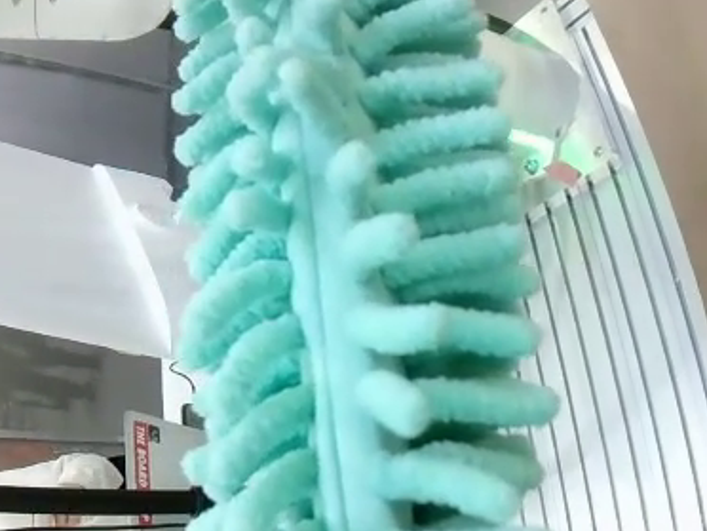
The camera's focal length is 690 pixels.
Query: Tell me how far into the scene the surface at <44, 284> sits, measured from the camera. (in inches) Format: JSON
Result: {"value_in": 26.4}
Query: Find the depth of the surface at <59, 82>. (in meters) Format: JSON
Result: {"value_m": 3.084}
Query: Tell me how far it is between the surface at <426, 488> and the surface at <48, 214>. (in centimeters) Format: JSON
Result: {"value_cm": 81.6}
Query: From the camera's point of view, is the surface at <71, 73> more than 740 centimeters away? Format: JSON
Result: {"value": false}
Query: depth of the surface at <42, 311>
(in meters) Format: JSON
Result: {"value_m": 0.631}
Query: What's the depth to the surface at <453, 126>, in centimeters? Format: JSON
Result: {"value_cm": 10.9}
